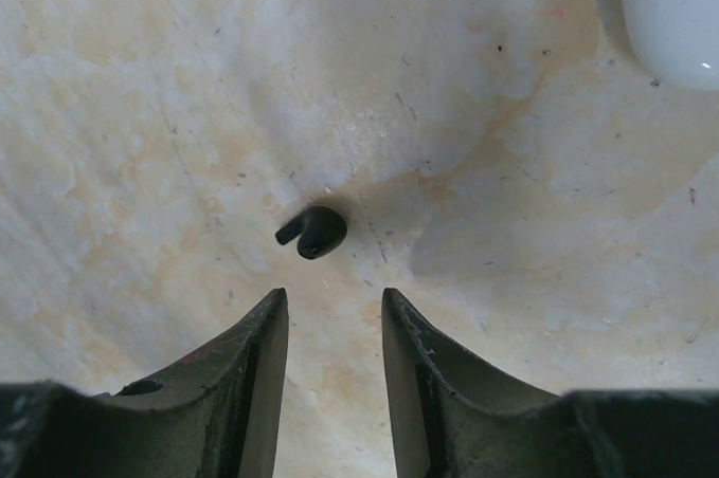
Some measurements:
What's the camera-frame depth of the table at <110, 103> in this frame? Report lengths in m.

0.181m

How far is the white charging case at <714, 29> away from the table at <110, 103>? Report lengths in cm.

18.8cm

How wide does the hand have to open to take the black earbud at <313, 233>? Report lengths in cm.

1.8cm

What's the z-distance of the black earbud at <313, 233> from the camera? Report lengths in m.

0.154m

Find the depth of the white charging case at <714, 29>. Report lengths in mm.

75mm

